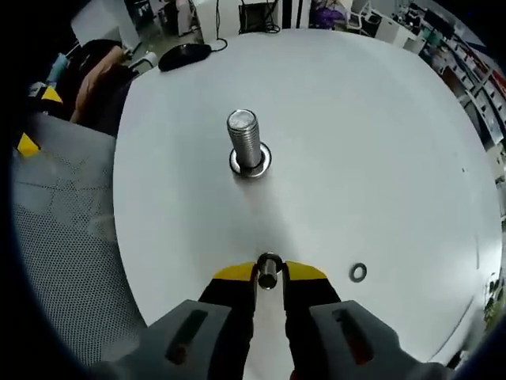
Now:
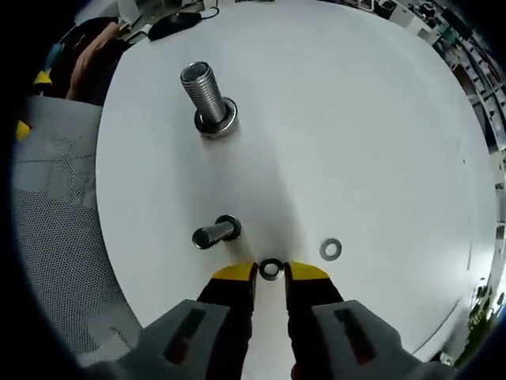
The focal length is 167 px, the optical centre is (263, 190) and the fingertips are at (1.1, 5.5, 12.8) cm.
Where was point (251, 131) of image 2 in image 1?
[281, 173]
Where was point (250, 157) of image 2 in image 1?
[282, 198]
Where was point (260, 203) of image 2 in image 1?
[293, 238]
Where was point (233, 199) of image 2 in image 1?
[267, 236]
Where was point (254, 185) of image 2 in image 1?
[288, 223]
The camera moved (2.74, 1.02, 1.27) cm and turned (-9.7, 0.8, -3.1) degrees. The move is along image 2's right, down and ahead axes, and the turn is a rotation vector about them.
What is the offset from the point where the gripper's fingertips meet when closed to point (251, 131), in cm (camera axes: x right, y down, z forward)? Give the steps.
In image 1: (281, 173)
Lens distortion: small
Without the rotation = (281, 173) rotated by (9.7, -0.8, 3.1) degrees = (281, 145)
Parallax in x = 281 - 251 = 30 px
Pixels from centre = 281 - 263 = 18 px
Depth = (focal length * move right - pixels from centre * move ahead) / parallax = (167 * 2.74 - 18 * 1.27) / 30 = (457.58 - 22.86) / 30 = 434.72 / 30 = 14.5 cm
Right of the camera: about -1.1 cm
Down from the camera: about -5.4 cm
Offset = (right, down, depth) - fingertips = (-1.1, -5.4, 14.5) - (1.1, 5.5, 12.8) = (-2.2, -10.9, 1.7) cm
If I closed now, would that point be between the fingertips? no
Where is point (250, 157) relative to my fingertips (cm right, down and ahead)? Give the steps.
In image 1: (282, 198)
Lens distortion: small
Without the rotation = (282, 198) rotated by (9.7, -0.8, 3.1) degrees = (280, 171)
Parallax in x = 280 - 250 = 30 px
Pixels from centre = 280 - 263 = 17 px
Depth = (focal length * move right - pixels from centre * move ahead) / parallax = (167 * 2.74 - 17 * 1.27) / 30 = (457.58 - 21.59) / 30 = 435.99 / 30 = 14.5 cm
Right of the camera = (x - centre x) * depth / focal length = (250 - 263) * 14.5 / 167 = -1.1 cm
Down from the camera = (y - centre y) * depth / focal length = (157 - 190) * 14.5 / 167 = -2.9 cm
Offset = (right, down, depth) - fingertips = (-1.1, -2.9, 14.5) - (1.1, 5.5, 12.8) = (-2.2, -8.4, 1.7) cm
If I closed now, would that point be between the fingertips? no
